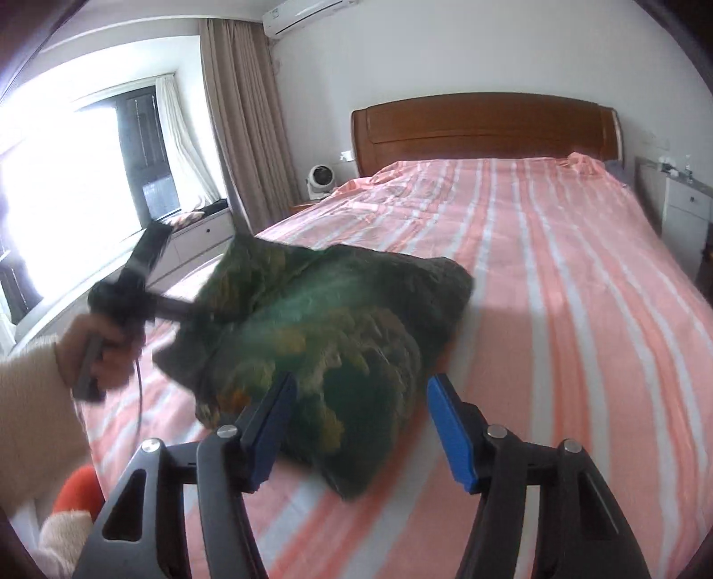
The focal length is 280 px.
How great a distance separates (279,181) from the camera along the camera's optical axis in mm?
2127

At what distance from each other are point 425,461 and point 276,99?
2.71 m

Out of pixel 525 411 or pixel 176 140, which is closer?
pixel 525 411

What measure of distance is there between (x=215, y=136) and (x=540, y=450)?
2327mm

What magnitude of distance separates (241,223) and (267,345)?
2.13 meters

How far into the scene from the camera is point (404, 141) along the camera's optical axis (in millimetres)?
1582

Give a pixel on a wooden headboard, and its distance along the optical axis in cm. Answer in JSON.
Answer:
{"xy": [485, 129], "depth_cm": 128.3}

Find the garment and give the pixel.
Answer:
[321,321]

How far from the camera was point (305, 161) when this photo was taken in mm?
2152

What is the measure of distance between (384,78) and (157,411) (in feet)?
7.16

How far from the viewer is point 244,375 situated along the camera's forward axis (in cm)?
18.6

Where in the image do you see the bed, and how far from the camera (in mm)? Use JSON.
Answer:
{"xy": [556, 290], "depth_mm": 412}

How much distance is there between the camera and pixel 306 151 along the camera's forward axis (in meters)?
2.09

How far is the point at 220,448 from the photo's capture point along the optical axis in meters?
0.06

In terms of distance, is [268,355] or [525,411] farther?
[525,411]

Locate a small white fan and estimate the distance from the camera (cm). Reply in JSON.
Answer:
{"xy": [320, 177], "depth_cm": 200.3}

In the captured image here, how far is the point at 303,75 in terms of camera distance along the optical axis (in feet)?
5.50

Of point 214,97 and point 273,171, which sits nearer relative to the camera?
point 214,97

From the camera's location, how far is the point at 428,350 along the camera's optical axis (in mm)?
269

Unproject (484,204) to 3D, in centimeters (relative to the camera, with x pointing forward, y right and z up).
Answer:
(97.3, 50.4, 40.7)

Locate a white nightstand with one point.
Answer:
(686, 209)

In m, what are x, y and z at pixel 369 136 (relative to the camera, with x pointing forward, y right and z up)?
(1.685, 0.069, 1.202)
